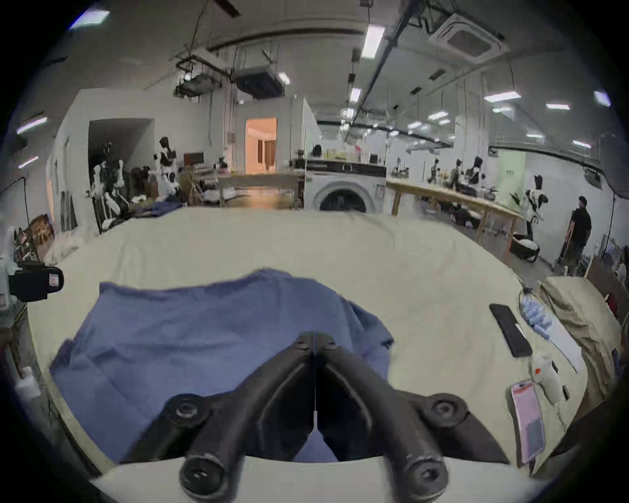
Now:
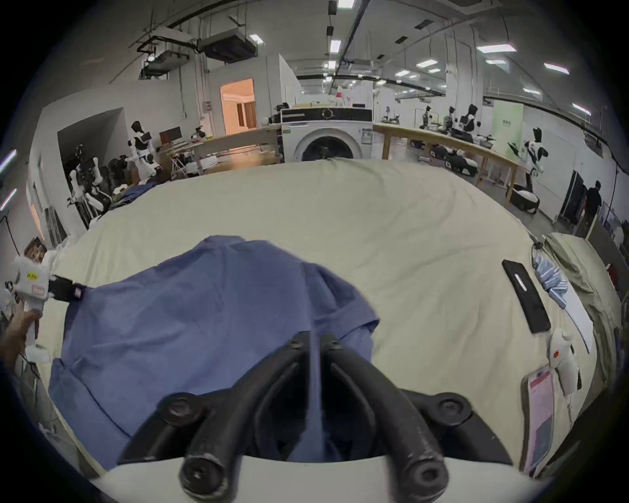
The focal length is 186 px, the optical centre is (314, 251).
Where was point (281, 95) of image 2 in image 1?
[301, 138]
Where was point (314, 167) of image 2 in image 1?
[334, 217]
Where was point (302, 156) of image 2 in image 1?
[320, 204]
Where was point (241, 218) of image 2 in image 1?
[277, 255]
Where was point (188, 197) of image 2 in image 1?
[220, 226]
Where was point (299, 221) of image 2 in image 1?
[328, 264]
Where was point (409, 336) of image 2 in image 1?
[416, 352]
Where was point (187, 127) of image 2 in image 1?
[210, 155]
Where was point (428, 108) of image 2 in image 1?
[437, 161]
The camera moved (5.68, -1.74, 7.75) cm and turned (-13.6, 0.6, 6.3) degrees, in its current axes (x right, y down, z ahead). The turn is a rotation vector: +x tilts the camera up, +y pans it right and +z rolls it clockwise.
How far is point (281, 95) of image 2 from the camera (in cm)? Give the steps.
In image 1: (301, 138)
Lens distortion: too large to triangulate
Depth by eye ≈ 426.0 cm
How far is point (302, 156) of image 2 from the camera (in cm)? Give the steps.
In image 1: (320, 204)
Lens distortion: too large to triangulate
Depth by eye ≈ 114.0 cm
